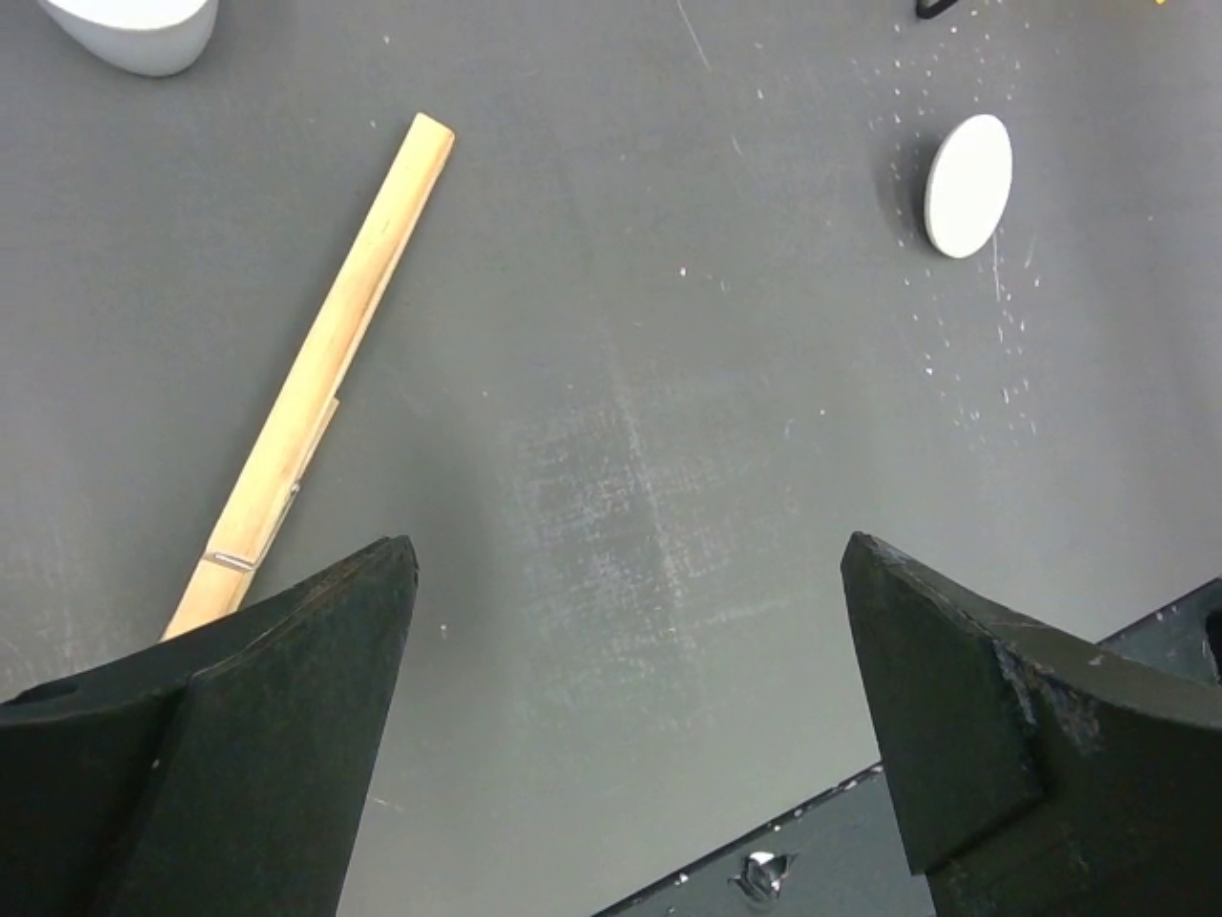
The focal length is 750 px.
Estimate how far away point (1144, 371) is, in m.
0.343
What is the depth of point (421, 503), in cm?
22.2
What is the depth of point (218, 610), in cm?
18.6
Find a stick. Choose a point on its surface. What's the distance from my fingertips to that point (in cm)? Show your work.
Where the fingertips would meet: at (625, 556), depth ~ 14.9 cm
Stick: at (325, 363), depth ~ 20.1 cm
Forward = object depth - fingertip depth = 20.1 - 14.9 = 5.2 cm
Right of the fingertips ~ -8.1 cm
Down from the fingertips ~ -4.5 cm
Straight-line distance = sqrt(forward**2 + right**2 + down**2) = sqrt(5.2**2 + (-8.1)**2 + (-4.5)**2) = 10.6 cm
